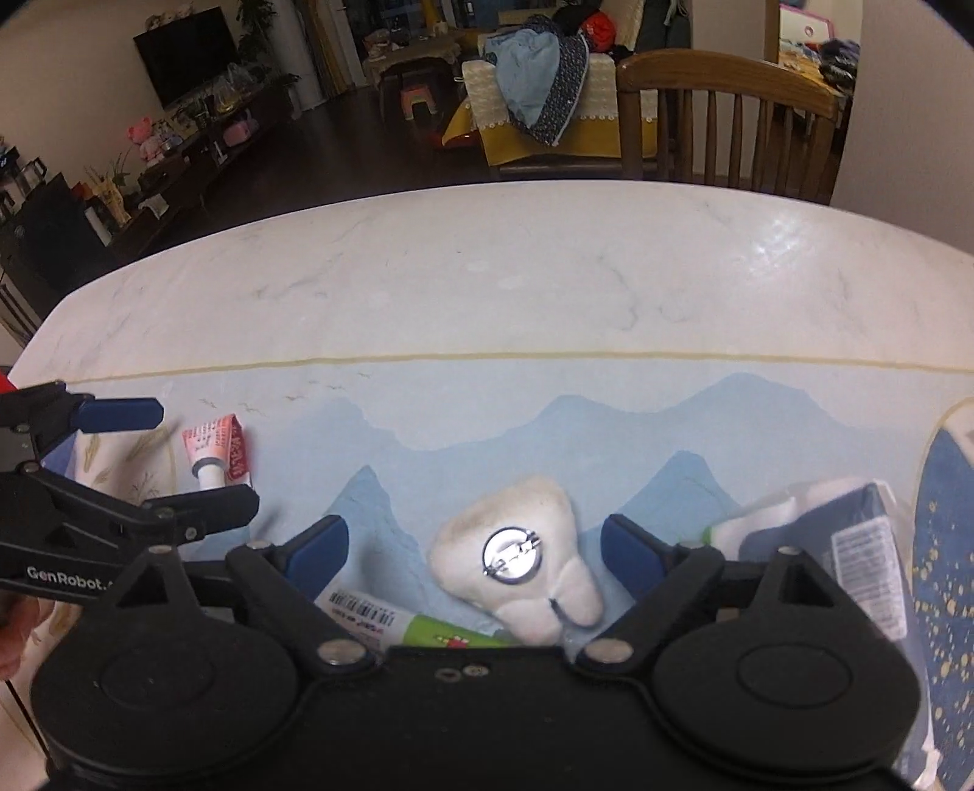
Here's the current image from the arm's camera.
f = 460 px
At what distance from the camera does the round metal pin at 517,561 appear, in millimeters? approximately 138 mm
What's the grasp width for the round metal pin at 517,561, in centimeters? approximately 1.9 cm
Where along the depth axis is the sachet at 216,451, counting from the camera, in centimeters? approximately 18.2 cm
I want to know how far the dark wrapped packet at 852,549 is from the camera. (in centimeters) approximately 8.1 cm
